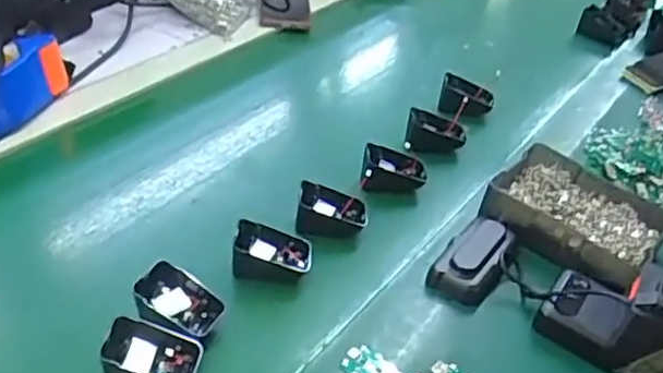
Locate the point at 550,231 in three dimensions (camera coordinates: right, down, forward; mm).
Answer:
(207, 44, 655)

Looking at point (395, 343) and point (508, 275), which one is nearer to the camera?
point (395, 343)

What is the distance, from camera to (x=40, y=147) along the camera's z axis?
78.8cm

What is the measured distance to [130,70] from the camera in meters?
0.900

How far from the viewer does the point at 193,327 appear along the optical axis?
53.3 cm

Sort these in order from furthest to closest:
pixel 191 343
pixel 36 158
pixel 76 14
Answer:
pixel 76 14 > pixel 36 158 > pixel 191 343

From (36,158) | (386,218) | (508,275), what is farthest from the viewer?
(36,158)

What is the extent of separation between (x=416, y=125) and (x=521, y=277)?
0.222 metres

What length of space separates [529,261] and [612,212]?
0.363 ft

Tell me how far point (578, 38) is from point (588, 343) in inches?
26.57

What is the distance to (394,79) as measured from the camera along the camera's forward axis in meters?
1.189

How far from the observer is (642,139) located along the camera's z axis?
34.59 inches

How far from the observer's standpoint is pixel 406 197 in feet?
2.357

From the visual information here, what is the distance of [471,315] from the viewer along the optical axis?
0.596 m

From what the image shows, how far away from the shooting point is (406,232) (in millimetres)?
734

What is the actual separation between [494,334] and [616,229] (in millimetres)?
183

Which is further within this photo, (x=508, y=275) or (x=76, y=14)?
(x=76, y=14)

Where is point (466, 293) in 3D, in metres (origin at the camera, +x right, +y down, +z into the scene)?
(0.116, 0.094, 0.594)

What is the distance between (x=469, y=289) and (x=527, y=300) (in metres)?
0.064

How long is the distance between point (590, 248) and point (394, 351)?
219 millimetres

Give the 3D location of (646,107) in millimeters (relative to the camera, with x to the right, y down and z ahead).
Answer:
(431, -107, 960)

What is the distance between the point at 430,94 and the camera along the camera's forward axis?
4.097 ft
